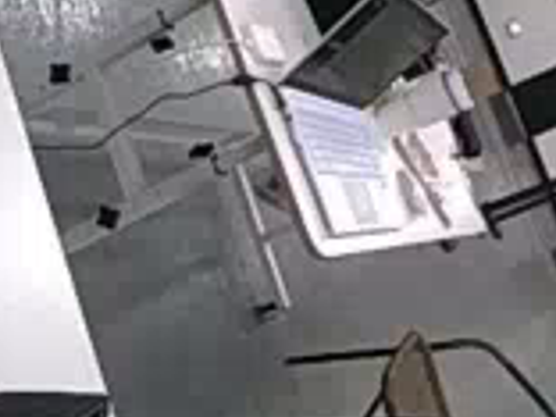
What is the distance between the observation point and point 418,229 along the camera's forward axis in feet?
5.026

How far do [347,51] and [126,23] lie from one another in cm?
127.6

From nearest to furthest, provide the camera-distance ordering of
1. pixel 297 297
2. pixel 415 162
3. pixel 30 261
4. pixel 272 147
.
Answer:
1. pixel 30 261
2. pixel 272 147
3. pixel 415 162
4. pixel 297 297

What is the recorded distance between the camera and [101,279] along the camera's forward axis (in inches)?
70.70

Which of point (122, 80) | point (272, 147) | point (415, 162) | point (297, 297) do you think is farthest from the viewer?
point (297, 297)

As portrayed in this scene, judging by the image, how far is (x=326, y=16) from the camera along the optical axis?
1.464m

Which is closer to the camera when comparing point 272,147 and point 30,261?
point 30,261

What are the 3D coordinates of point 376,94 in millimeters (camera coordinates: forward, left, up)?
(1436, -186, 215)

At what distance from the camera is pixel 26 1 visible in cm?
196.5

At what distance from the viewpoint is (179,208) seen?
2.167 metres

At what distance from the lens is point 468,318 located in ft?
14.488

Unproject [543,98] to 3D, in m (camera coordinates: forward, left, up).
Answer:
(8.628, -3.080, 1.286)

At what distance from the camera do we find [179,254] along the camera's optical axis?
2.090m

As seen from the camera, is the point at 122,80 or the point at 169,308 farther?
the point at 122,80

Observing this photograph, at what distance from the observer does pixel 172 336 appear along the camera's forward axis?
194.1 cm

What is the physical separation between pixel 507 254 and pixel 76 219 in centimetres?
518.1

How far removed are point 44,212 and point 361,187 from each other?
0.808m

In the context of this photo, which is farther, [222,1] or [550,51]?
[550,51]

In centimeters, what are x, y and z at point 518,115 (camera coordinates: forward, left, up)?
(873.3, -281.1, 108.6)

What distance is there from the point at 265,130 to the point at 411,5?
1.063 feet

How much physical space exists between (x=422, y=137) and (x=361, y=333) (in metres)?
1.363

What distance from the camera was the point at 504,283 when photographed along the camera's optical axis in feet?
18.707

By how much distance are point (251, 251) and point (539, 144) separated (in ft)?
23.596
